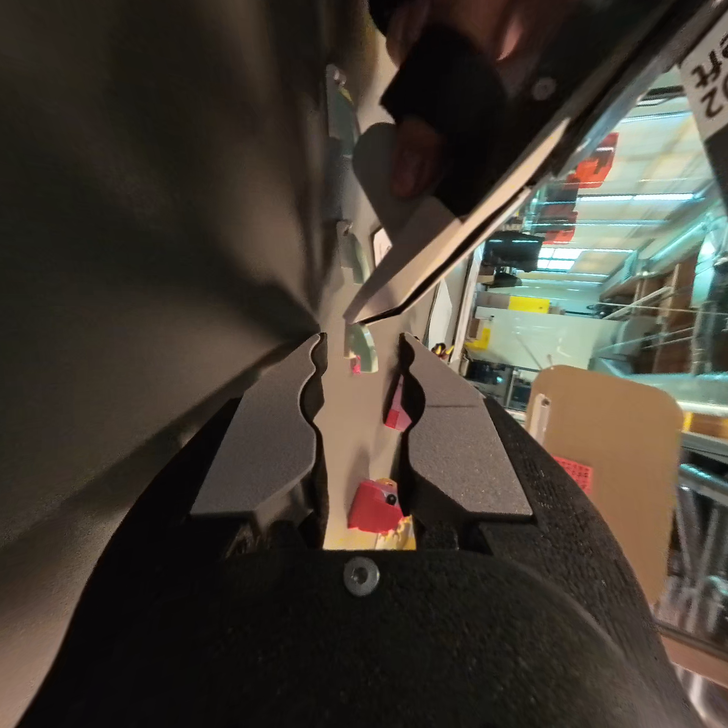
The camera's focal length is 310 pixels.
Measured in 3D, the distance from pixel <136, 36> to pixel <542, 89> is 9.9cm.
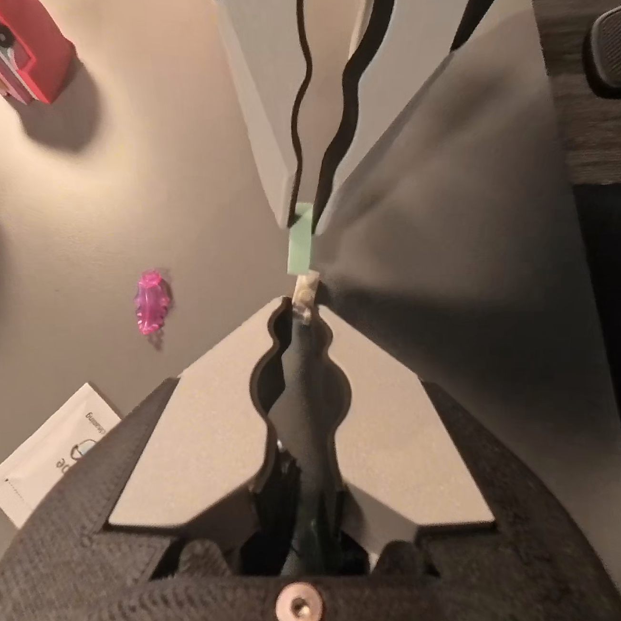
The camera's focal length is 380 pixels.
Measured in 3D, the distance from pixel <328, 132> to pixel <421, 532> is 17.3cm.
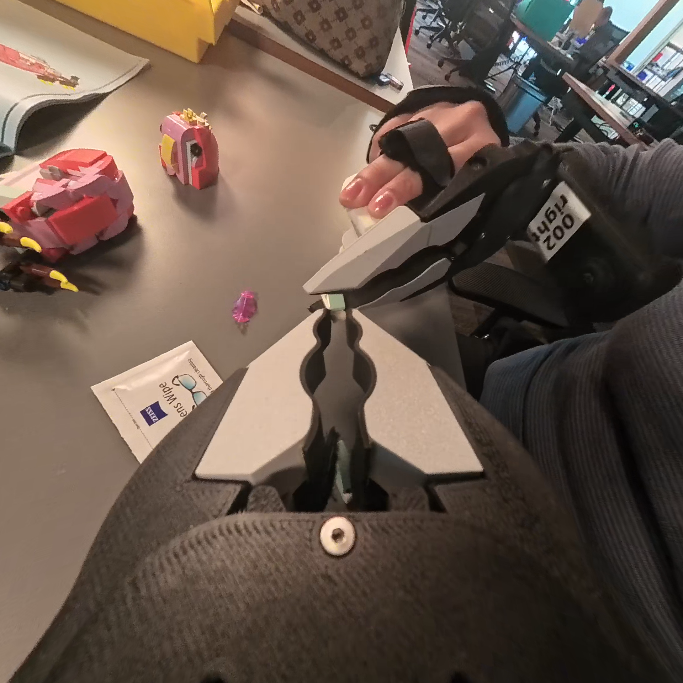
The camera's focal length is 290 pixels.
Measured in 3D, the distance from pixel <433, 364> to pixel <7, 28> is 45.1cm.
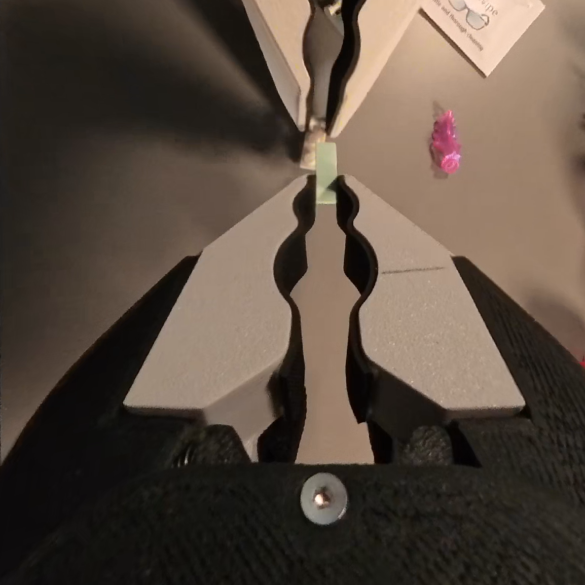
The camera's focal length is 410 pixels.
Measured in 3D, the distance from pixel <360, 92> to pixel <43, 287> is 13.8cm.
